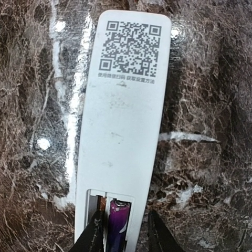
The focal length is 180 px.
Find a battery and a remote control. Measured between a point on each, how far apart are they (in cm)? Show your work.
Battery: pixel (118, 223), depth ≈ 8.1 cm
Remote control: pixel (125, 132), depth ≈ 7.8 cm
Difference across the image ≈ 4.6 cm
Depth difference = 8.1 - 7.8 = 0.3 cm
Total distance = √(difference across the image² + depth difference²) = √(4.6² + 0.3²) = 4.6 cm
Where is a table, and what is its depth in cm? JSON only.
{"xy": [214, 78], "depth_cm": 9.3}
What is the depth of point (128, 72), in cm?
7.5
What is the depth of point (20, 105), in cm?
10.4
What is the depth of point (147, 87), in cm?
7.5
